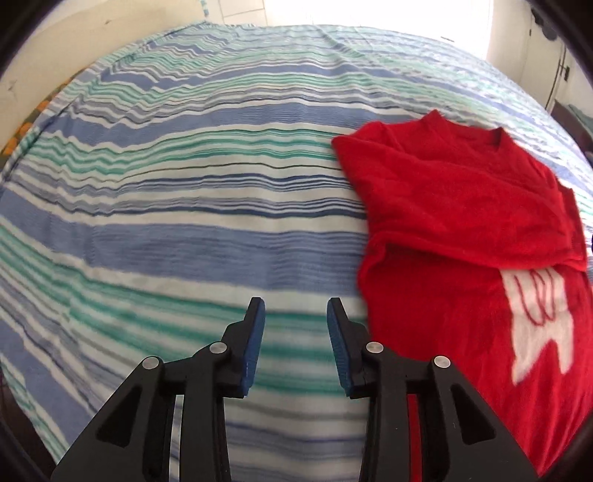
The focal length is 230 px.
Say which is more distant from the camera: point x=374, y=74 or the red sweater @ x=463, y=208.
point x=374, y=74
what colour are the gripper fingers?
The gripper fingers are black.
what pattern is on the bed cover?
wavy horizontal stripes
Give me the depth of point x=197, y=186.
roughly 19.6 centimetres
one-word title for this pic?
Laundry
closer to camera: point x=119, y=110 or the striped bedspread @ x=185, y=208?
the striped bedspread @ x=185, y=208
